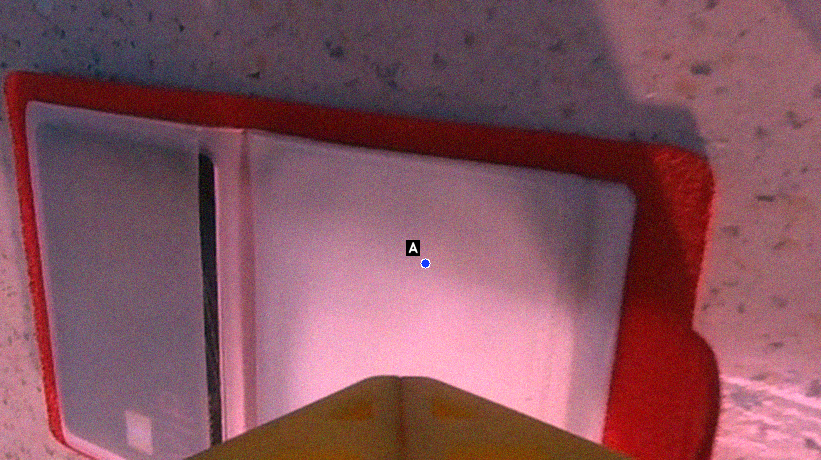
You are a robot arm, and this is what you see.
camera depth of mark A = 11.8 cm.
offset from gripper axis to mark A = Right 0.4 cm, up 0.5 cm.
